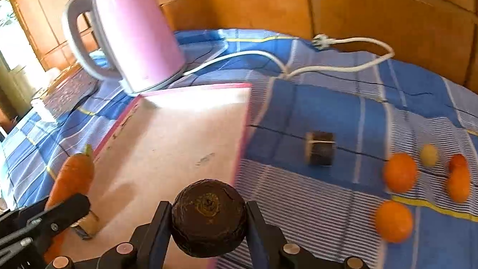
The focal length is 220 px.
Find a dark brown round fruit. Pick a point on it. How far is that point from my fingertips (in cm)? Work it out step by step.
Where the fingertips would meet: pixel (208, 208), depth: about 12.9 cm
Dark brown round fruit: pixel (208, 211), depth: about 10.4 cm
Ahead = object depth - fingertip depth = 10.4 - 12.9 = -2.5 cm
Right of the fingertips: about 0.0 cm
Down from the fingertips: about -0.5 cm
Total distance = sqrt(ahead^2 + right^2 + down^2) = sqrt((-2.5)^2 + 0.0^2 + (-0.5)^2) = 2.5 cm
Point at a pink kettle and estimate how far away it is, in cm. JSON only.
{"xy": [145, 57], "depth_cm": 35.8}
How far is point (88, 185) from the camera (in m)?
0.16
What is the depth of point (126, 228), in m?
0.20
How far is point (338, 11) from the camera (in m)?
0.31
